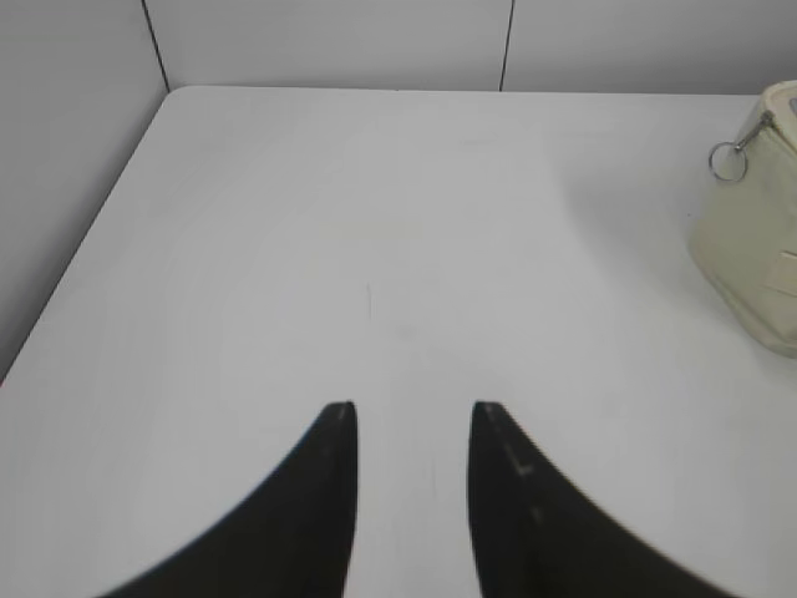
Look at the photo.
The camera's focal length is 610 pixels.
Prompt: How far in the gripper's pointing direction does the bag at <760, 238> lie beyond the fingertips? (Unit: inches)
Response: Estimated 12.3 in.

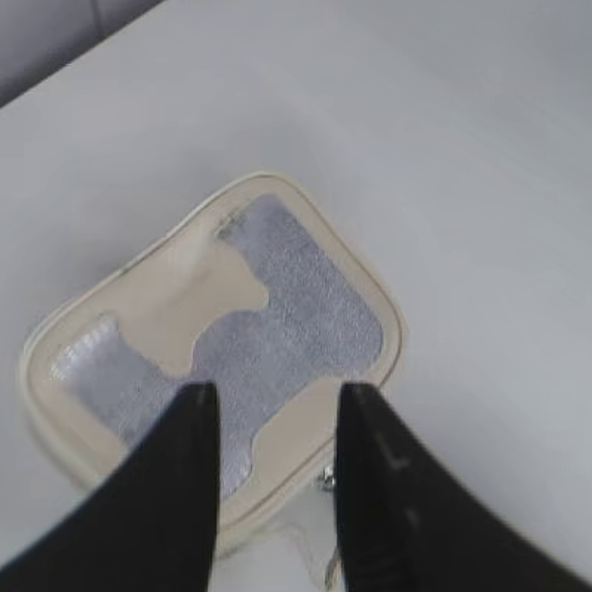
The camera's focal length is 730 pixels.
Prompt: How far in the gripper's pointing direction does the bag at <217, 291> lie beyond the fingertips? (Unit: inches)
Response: Estimated 9.2 in.

